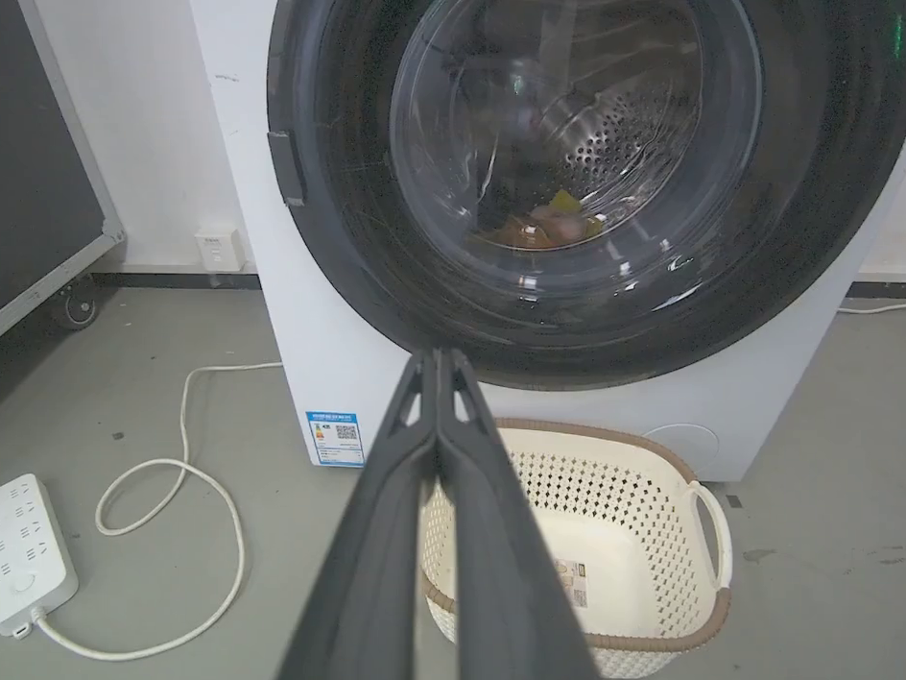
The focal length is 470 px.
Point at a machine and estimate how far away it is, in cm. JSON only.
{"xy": [567, 185], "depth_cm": 45.6}
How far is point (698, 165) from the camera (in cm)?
42.2
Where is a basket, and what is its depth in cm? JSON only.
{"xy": [614, 491], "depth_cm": 60.0}
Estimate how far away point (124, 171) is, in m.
1.042
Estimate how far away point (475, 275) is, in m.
0.488
